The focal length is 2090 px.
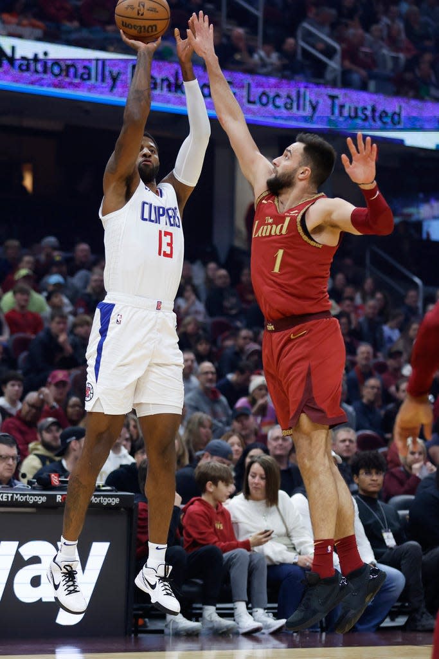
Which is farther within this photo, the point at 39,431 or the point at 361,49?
the point at 361,49

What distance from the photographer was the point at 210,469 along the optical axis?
1728 centimetres

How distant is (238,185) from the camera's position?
44513mm

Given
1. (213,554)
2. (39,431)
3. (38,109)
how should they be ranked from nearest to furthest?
(213,554), (39,431), (38,109)

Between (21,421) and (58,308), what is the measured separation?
6.55 m

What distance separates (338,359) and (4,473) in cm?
538

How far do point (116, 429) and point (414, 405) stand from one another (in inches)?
173

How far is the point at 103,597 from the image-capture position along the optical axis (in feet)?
49.2

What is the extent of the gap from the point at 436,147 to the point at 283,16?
172 inches

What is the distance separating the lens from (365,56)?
139 feet

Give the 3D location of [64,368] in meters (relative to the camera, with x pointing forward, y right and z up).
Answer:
(25.16, -1.86, -0.47)

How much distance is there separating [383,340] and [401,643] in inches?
790

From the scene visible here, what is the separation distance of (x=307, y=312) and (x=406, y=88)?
30462 mm

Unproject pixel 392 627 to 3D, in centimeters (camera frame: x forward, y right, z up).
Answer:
(1809, 149, -258)

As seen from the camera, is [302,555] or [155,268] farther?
[302,555]

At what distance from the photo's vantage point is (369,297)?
37.6 meters

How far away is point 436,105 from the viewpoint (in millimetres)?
39893

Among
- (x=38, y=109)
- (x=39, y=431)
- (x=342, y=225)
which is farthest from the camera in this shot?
(x=38, y=109)

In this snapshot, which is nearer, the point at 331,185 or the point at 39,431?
the point at 39,431

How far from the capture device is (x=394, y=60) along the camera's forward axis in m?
43.1

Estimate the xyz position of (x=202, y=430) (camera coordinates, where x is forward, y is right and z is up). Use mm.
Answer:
(20992, -168, -1016)

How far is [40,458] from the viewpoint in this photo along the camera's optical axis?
19.0 m

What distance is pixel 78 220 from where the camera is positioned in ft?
136
